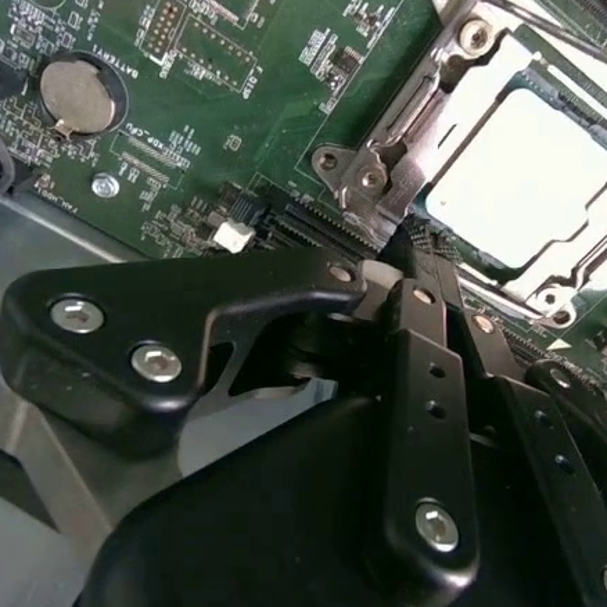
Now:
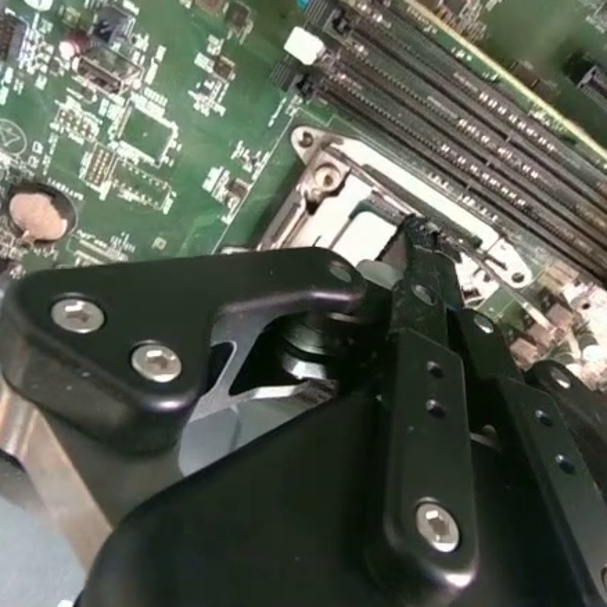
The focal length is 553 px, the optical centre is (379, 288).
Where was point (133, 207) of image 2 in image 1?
[204, 88]
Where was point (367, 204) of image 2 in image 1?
[522, 80]
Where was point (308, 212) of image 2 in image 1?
[442, 91]
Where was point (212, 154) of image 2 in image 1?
[318, 9]
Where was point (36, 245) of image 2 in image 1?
[72, 141]
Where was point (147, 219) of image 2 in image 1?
[220, 107]
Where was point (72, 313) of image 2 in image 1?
on the gripper
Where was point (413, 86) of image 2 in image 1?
out of view
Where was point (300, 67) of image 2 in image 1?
out of view
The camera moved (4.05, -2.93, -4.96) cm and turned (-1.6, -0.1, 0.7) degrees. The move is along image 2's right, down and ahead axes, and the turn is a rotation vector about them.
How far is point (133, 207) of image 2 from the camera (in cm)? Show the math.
Same point in image 1: (204, 88)
Lens distortion: small
With the camera's turn undone = (204, 88) rotated by (1.6, 0.1, -0.7) degrees = (201, 73)
Parallax in y = 73 - 207 = -134 px
Pixels from centre = 73 - 288 = -215 px
Depth = (focal length * move down - pixels from centre * move ahead) / parallax = (553 * (-2.93) - (-215) * (-4.96)) / (-134) = (-1620.29 - 1066.4) / (-134) = -2686.69 / (-134) = 20.0 cm
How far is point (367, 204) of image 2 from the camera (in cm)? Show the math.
Same point in image 1: (522, 80)
Lens distortion: small
With the camera's turn undone = (522, 80) rotated by (1.6, 0.1, -0.7) degrees = (522, 60)
Parallax in x = 522 - 367 = 155 px
Pixels from centre = 522 - 379 = 143 px
Depth = (focal length * move right - pixels from centre * move ahead) / parallax = (553 * 4.05 - 143 * (-4.96)) / 155 = (2239.65 - (-709.28)) / 155 = 2948.93 / 155 = 19.0 cm
